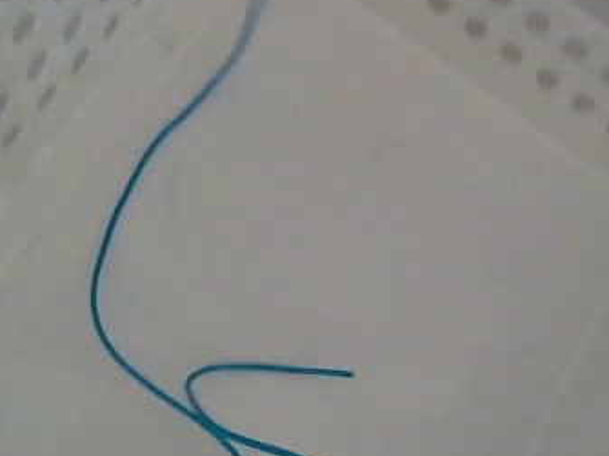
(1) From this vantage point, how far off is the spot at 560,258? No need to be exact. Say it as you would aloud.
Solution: twenty-four centimetres
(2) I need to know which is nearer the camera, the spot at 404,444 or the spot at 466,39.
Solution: the spot at 404,444
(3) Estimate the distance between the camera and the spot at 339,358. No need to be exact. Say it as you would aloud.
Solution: twenty-two centimetres
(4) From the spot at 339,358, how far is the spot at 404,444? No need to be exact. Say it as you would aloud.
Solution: three centimetres
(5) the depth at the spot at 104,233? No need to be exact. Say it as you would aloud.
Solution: twenty-one centimetres
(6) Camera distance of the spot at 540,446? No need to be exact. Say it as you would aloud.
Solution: twenty-two centimetres
